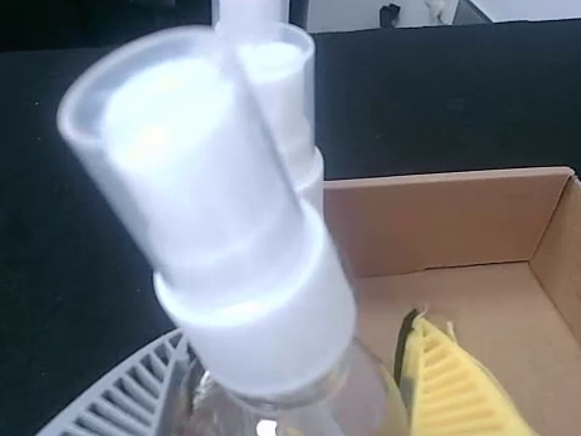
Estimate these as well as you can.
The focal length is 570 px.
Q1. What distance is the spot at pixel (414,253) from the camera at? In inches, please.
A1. 10.0 in.

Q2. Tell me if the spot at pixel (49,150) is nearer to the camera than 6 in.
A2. Nope.

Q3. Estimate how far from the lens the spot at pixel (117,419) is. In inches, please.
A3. 3.7 in.

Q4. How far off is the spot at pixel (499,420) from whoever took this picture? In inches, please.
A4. 3.7 in.

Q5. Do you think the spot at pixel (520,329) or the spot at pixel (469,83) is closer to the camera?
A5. The spot at pixel (520,329).

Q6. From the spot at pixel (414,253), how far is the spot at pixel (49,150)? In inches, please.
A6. 8.0 in.

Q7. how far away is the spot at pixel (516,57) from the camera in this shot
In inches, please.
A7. 16.3 in.

